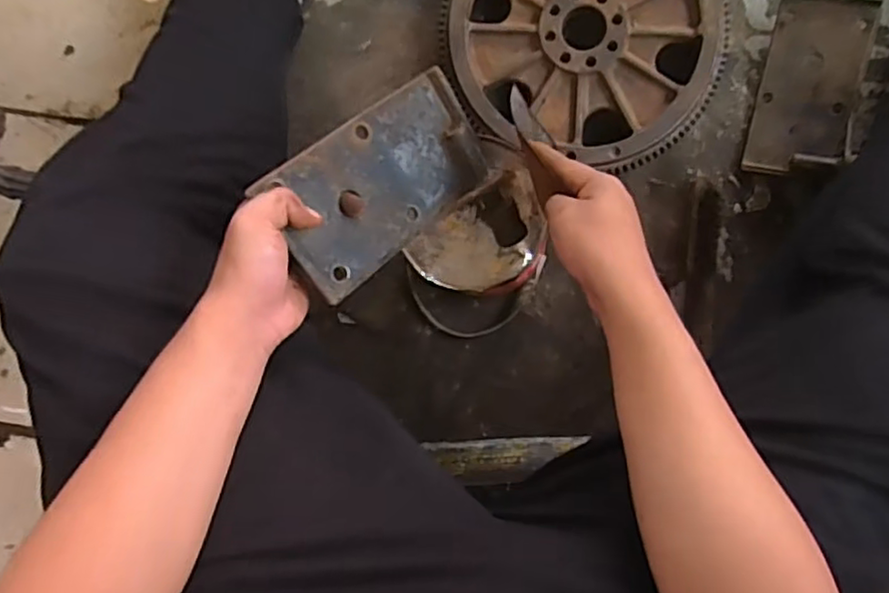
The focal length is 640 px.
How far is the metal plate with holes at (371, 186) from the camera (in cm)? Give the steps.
Edge pixels: (288, 250), (468, 120)
Actual span ~ 18.2 cm
Apparent span = sqrt((468 - 288)**2 + (250 - 120)**2) = 222 px
Distance from the camera = focal length * actual span / apparent span = 640 * 18.2 / 222 = 52.5 cm
